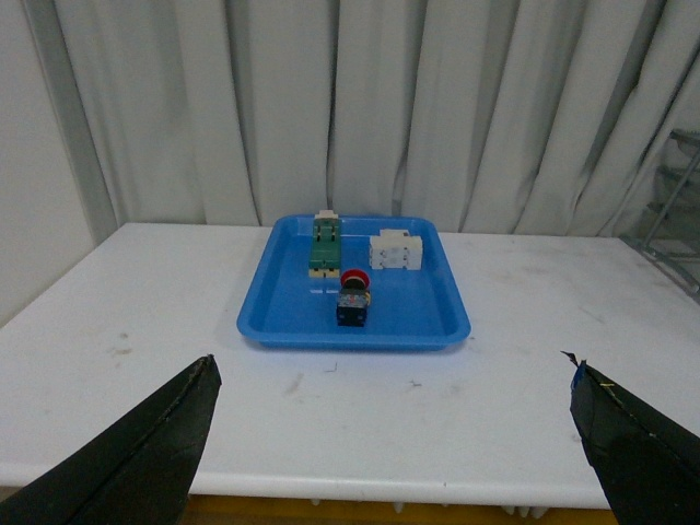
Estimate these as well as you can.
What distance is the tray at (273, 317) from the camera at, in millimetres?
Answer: Approx. 540 mm.
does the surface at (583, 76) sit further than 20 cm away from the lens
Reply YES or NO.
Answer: YES.
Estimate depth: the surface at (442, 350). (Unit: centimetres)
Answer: Approx. 49.7 cm.
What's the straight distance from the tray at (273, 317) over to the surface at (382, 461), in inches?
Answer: Approx. 9.1 in.
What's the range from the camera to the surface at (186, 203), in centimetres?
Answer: Approx. 74.2 cm.
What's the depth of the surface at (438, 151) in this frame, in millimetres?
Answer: Approx. 666 mm.
